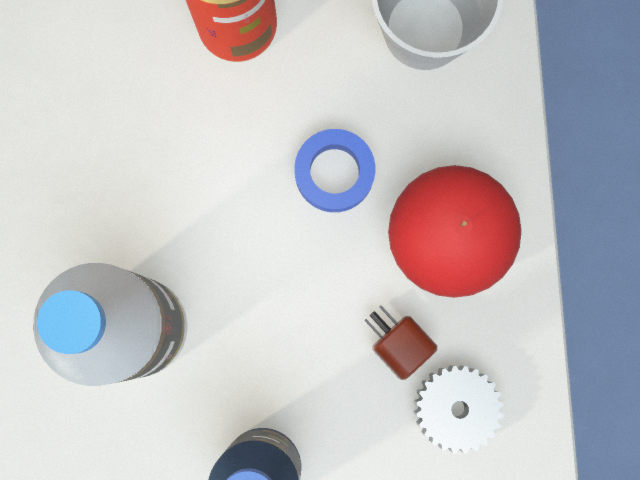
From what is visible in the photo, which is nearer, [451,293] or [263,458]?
[263,458]

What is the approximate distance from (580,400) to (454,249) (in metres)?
0.829

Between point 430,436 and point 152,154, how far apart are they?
0.842ft

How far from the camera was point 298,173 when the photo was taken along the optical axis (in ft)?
2.313

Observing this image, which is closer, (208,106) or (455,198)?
(455,198)

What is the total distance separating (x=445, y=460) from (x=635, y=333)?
0.781 meters

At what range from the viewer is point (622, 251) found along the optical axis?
1426 mm

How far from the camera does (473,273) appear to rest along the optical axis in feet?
2.140

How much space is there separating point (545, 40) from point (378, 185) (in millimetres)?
806

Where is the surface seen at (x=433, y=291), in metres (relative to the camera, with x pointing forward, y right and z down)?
(0.672, 0.069, 0.032)

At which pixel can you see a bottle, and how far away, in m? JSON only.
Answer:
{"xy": [108, 325], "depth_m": 0.541}

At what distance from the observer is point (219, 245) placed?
72.0 cm

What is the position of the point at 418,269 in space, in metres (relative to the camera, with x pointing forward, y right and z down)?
(0.660, 0.059, 0.018)

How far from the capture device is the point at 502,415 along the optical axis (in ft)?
2.254

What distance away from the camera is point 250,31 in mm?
667

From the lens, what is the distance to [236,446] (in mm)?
603

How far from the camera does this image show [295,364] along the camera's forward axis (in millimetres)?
713

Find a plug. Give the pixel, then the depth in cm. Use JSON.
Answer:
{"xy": [402, 344], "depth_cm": 67.7}
